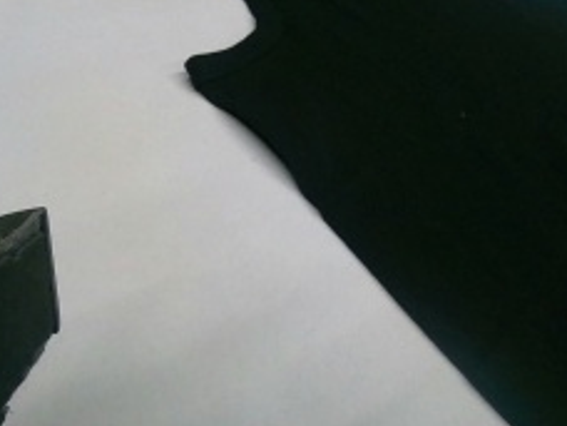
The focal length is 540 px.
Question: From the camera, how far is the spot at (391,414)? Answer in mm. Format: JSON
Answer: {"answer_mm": 178}

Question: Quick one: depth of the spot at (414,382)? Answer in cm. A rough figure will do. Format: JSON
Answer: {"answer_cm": 19}

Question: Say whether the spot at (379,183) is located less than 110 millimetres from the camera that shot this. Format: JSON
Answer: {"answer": false}

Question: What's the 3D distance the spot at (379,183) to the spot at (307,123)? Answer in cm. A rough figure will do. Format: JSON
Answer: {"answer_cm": 5}

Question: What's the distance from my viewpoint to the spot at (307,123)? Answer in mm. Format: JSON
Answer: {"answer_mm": 274}

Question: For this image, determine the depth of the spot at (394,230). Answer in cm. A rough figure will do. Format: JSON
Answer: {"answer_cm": 23}

